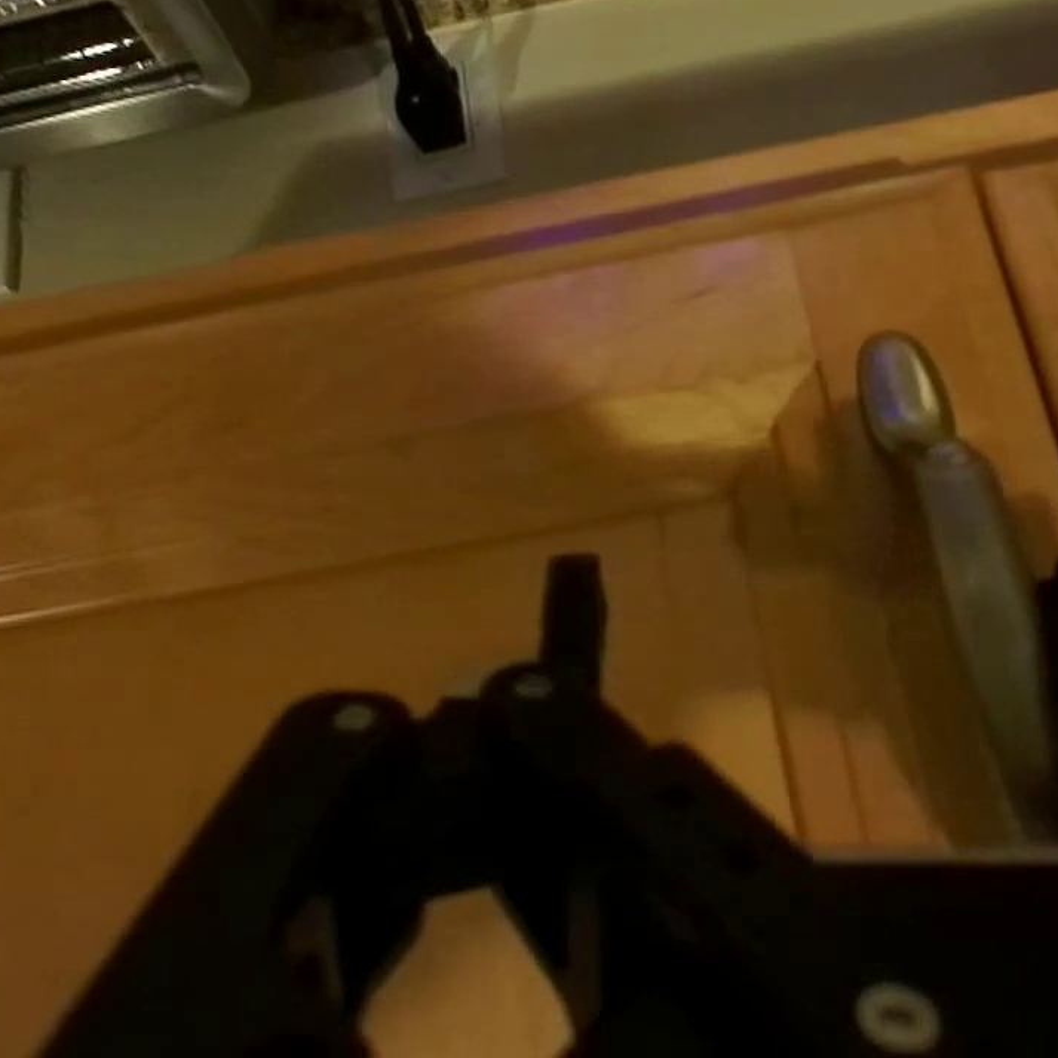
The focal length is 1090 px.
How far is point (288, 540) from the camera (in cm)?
20.3
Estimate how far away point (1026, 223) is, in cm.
20.6
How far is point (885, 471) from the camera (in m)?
0.189
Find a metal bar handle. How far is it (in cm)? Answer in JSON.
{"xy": [902, 392], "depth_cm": 18.5}
